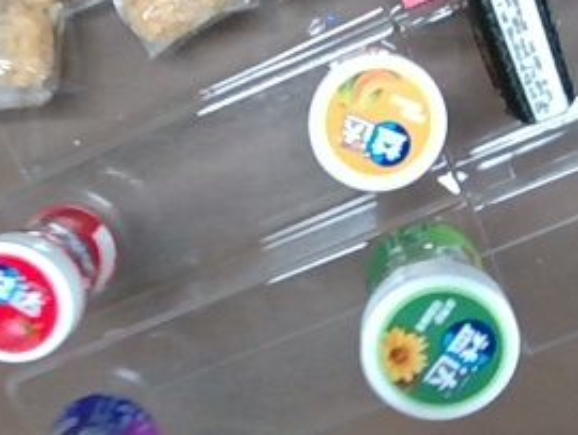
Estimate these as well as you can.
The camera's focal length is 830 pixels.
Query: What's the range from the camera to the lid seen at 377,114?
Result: 0.325 metres
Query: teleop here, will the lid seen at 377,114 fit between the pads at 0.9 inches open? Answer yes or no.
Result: no
